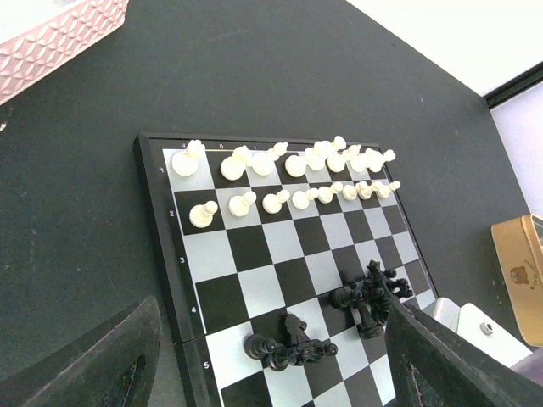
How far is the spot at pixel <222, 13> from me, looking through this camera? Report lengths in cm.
35.1cm
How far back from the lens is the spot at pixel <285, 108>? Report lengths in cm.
35.0cm
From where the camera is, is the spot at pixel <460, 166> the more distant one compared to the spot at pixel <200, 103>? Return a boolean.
true
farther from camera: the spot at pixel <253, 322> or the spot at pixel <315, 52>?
the spot at pixel <315, 52>
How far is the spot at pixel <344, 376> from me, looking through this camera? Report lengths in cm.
24.7cm
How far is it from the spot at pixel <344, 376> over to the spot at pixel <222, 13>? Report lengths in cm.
36.3cm
